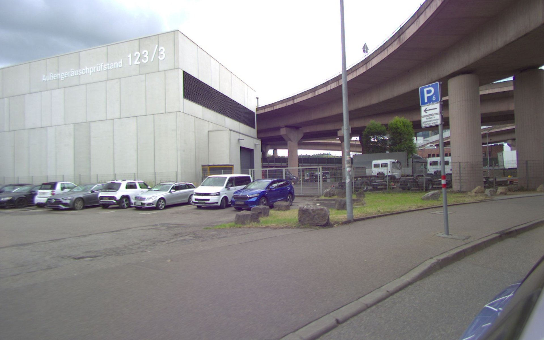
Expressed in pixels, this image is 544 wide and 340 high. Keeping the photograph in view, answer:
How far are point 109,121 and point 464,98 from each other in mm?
34167

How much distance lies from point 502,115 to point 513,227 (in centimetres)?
6870

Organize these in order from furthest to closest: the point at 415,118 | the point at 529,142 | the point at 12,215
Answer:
1. the point at 415,118
2. the point at 529,142
3. the point at 12,215

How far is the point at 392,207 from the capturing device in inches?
389

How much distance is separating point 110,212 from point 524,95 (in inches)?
1171

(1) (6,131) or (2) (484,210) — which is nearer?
(2) (484,210)

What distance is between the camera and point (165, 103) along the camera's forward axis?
2936 centimetres

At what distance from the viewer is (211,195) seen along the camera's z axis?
50.3 ft

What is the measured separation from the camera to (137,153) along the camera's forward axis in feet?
99.5

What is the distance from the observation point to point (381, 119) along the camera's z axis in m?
61.3

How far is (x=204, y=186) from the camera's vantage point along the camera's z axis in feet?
53.1

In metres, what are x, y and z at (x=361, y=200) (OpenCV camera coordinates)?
(6.02, 2.11, 18.19)

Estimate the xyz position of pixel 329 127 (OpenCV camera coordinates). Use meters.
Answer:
(14.97, -9.31, 69.36)

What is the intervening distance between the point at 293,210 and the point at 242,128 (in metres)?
32.4

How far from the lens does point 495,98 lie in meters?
48.9

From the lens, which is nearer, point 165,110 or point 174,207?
point 174,207

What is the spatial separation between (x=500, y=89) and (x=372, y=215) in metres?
52.3

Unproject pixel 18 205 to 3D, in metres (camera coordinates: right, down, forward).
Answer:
(-15.69, 2.34, 17.65)

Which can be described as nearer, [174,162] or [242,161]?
[174,162]

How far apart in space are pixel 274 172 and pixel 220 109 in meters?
17.2

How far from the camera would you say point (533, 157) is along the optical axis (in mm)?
21203

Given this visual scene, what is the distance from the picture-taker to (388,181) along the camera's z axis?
21.2 meters

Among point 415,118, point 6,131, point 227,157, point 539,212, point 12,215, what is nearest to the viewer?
point 539,212
